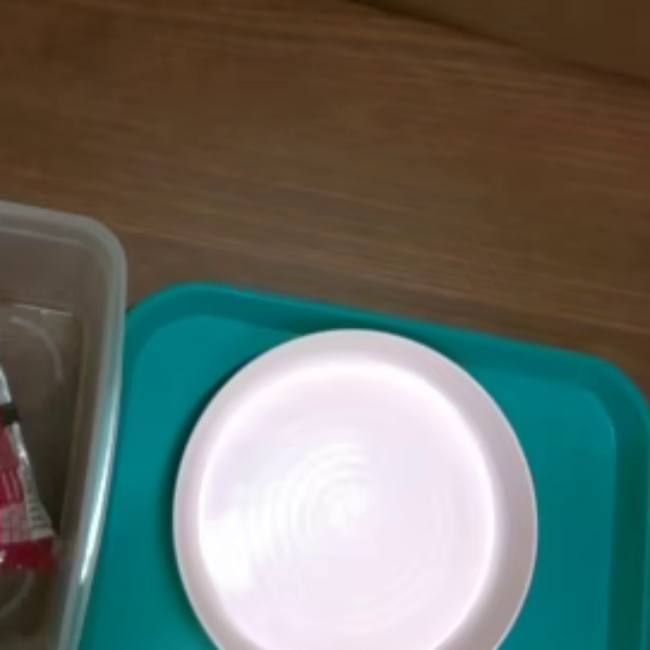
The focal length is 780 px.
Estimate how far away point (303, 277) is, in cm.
41.7
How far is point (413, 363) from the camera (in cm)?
40.2
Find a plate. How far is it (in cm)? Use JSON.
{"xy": [353, 490], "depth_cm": 40.0}
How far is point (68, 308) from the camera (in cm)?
37.7
